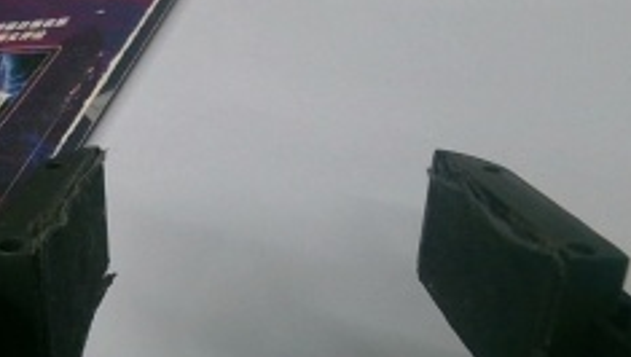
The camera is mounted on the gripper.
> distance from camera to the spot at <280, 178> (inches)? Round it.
6 inches, roughly.
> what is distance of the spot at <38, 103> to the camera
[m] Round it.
Roughly 0.17 metres.
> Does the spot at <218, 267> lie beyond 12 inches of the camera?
No.
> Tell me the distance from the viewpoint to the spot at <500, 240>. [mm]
Its depth is about 84 millimetres.
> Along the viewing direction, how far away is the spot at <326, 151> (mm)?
Close to 158 millimetres.
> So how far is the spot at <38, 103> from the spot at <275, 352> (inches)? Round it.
Approximately 4 inches.
